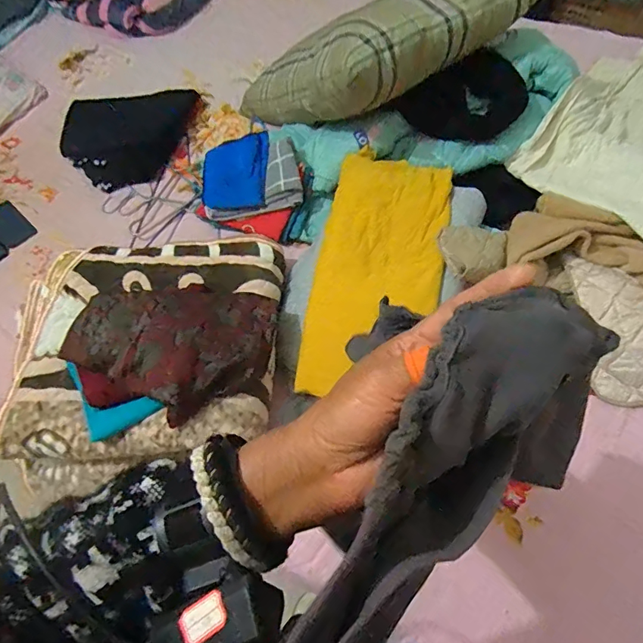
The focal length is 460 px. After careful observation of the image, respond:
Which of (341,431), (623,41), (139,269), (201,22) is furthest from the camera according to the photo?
(201,22)

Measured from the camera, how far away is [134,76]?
144.2cm

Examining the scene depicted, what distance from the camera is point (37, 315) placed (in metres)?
0.985

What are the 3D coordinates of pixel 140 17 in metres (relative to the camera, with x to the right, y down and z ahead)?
(-0.547, -0.920, 1.407)

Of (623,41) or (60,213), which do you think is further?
(623,41)

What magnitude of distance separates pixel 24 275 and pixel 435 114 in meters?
1.090

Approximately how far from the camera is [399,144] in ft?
3.720

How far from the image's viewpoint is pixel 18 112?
1.320 metres

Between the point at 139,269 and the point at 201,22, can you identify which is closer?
the point at 139,269

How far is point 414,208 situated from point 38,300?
841mm

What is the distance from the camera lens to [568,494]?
2.818ft

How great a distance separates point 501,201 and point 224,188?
0.664 metres

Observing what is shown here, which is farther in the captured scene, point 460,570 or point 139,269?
point 139,269

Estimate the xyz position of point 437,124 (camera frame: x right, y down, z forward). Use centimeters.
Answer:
(28.0, -47.5, 111.8)

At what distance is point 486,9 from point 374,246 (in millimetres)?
538

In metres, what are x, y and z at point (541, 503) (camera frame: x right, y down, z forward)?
(0.406, 0.336, 0.859)

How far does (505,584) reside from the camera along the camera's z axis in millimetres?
808

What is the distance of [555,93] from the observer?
45.03 inches

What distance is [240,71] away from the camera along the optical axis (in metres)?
1.634

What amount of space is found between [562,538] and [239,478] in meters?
0.800

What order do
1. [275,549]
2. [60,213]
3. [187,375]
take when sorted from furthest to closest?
[60,213] > [187,375] > [275,549]

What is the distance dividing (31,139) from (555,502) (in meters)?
1.627

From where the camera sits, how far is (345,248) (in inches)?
39.40
